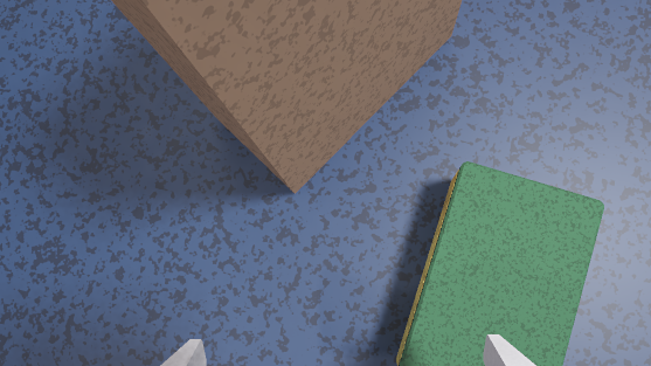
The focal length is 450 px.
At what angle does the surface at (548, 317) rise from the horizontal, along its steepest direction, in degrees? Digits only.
0

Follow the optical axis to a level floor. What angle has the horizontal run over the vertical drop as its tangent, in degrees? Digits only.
16

